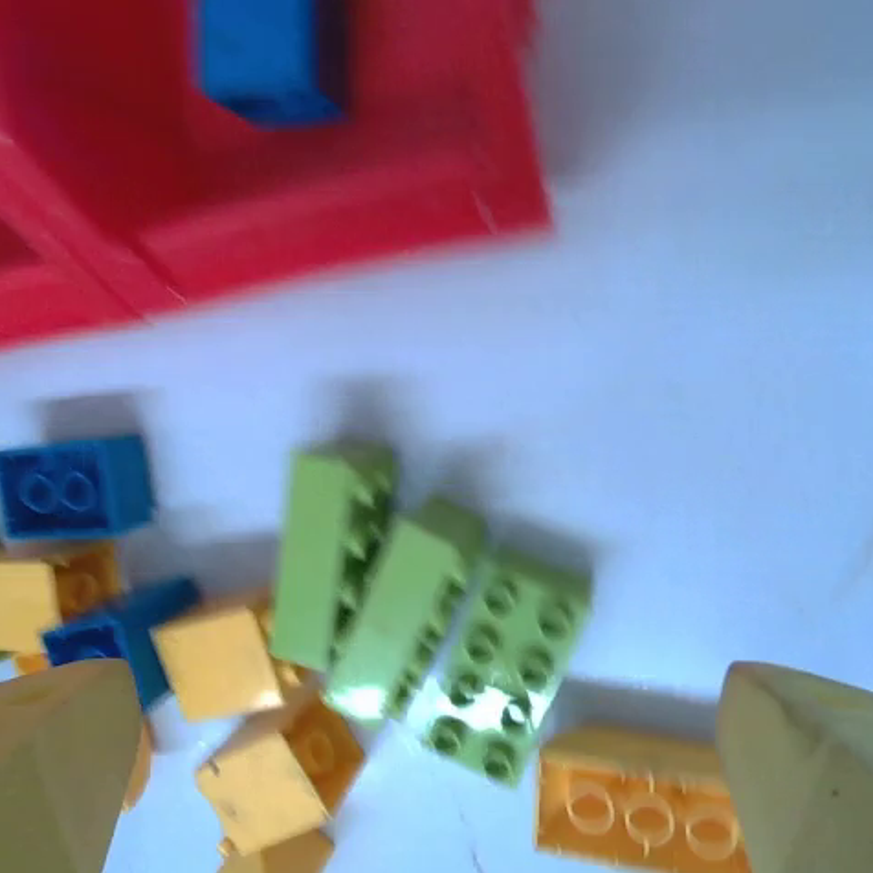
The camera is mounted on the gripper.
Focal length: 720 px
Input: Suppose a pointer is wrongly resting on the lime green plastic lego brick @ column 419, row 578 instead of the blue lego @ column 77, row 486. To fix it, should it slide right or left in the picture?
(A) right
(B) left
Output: B
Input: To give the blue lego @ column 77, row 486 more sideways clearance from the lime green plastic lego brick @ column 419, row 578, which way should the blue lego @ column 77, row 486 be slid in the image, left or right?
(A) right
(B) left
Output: B
